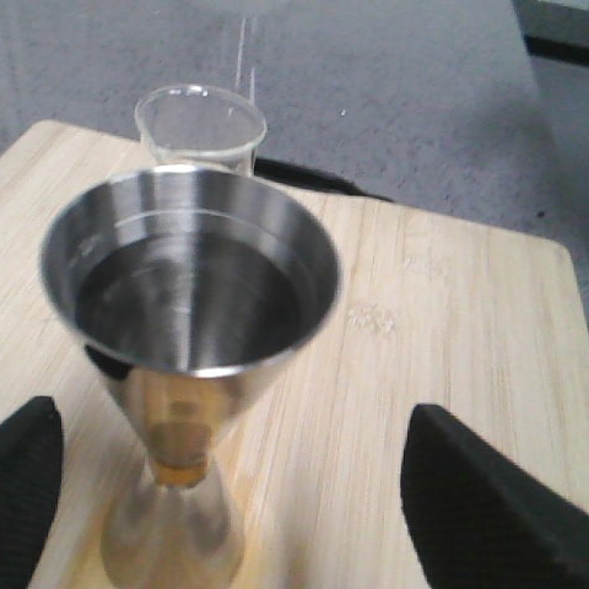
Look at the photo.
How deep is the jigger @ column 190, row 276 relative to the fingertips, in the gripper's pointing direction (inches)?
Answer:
0.3 in
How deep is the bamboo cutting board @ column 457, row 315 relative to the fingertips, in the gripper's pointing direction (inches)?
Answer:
5.2 in
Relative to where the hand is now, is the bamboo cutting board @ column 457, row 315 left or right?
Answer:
right
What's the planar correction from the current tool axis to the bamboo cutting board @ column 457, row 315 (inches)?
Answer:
right: 3.7 in, down: 1.4 in
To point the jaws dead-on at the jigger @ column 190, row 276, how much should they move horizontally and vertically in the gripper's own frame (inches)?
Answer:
left: 0.3 in, up: 1.2 in
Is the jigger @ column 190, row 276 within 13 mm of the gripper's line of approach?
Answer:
no
